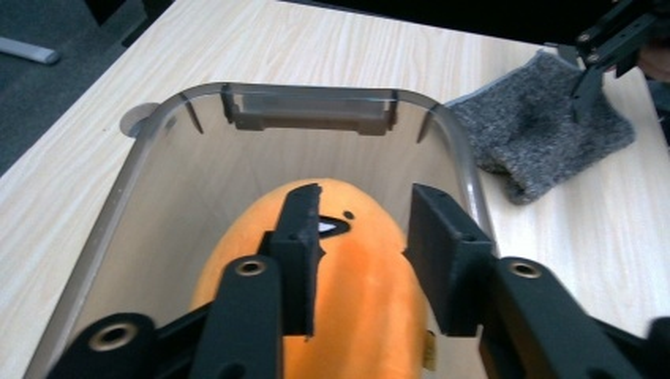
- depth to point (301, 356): 0.118 metres
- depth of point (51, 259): 0.267 metres
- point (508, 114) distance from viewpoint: 0.330 metres
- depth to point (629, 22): 0.259 metres
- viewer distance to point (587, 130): 0.305 metres
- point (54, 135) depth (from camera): 0.336 metres
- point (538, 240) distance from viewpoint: 0.283 metres
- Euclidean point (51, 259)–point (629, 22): 0.482 metres
